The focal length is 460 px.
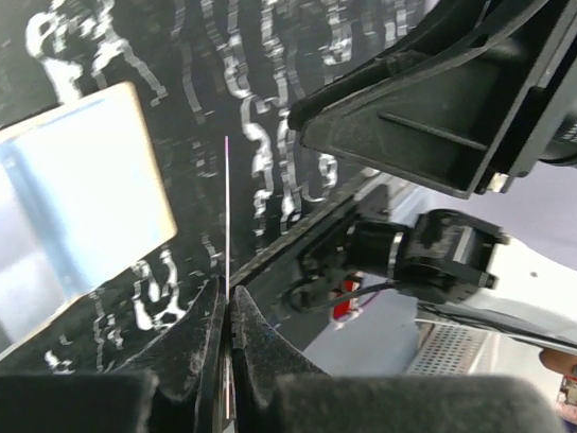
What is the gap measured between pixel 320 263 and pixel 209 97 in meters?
0.229

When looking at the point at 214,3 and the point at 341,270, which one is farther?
the point at 341,270

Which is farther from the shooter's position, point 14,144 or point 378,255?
point 378,255

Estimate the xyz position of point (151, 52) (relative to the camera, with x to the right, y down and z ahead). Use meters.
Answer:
(-0.084, -0.100, 0.275)

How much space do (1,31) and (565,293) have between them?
47.1 cm

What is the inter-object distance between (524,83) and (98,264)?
0.752ft

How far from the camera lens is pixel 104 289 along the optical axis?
273mm

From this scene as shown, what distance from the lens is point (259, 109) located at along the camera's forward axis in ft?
1.222

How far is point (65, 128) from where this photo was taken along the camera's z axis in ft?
0.757

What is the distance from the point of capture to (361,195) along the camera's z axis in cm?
54.8

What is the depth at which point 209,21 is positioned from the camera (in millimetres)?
312

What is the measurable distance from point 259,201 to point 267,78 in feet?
0.329

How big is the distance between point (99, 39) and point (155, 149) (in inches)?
2.86

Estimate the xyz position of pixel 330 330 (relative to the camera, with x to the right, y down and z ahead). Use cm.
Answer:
(4.9, 13.6, 55.1)

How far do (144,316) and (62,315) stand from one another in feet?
0.212

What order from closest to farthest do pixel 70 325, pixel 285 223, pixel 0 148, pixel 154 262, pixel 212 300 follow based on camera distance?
pixel 212 300, pixel 0 148, pixel 70 325, pixel 154 262, pixel 285 223

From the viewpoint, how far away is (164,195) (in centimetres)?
30.3

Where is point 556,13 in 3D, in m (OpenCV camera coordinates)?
(0.102, -0.078, 0.192)

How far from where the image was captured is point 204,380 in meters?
0.071

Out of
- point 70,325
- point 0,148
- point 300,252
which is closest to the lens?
point 0,148

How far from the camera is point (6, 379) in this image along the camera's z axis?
3.1cm

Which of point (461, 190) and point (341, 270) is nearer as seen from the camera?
point (461, 190)

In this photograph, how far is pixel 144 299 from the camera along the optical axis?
0.992 ft
